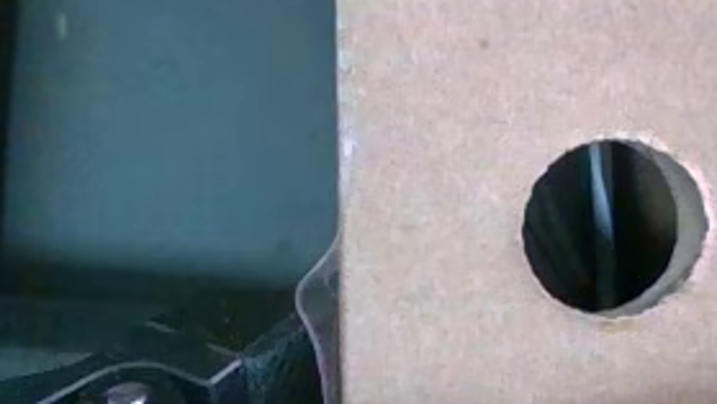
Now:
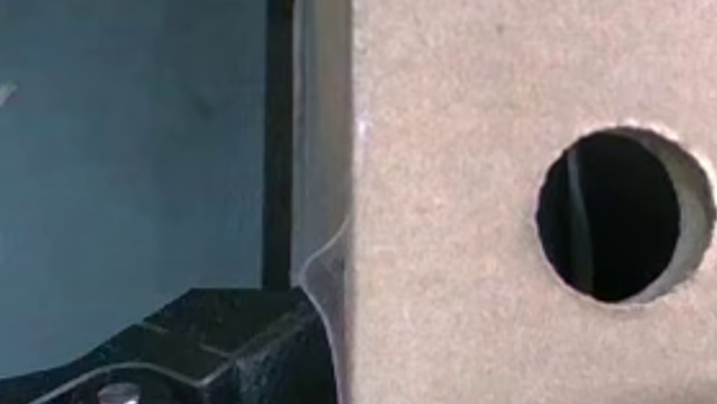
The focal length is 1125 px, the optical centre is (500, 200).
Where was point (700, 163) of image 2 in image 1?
moved
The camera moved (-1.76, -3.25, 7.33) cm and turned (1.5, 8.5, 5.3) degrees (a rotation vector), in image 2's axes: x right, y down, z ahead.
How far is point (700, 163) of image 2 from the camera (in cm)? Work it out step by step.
In image 1: it moved, so can't triangulate
Estimated depth ≈ 12.3 cm
